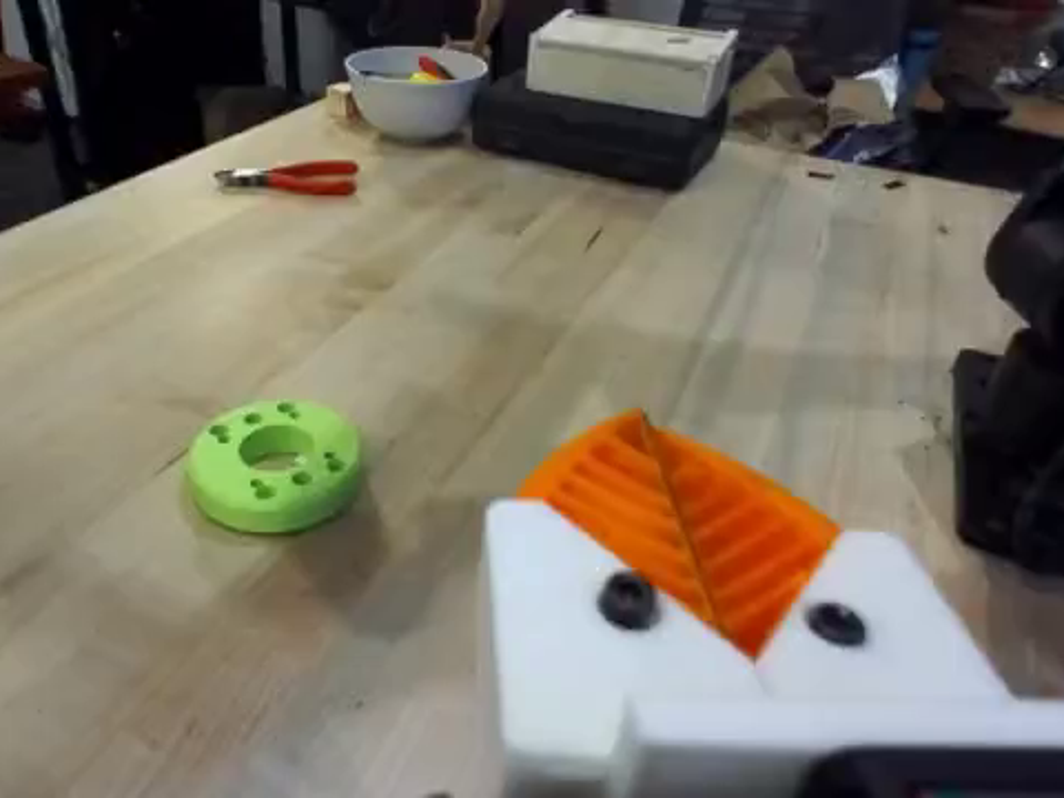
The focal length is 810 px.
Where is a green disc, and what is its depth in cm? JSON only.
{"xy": [273, 455], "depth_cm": 43.2}
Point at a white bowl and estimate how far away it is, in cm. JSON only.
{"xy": [417, 111], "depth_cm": 82.6}
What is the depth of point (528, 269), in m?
0.636
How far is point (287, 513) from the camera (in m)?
0.381
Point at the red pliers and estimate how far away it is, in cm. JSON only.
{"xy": [304, 178], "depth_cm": 76.0}
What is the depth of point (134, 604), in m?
0.354
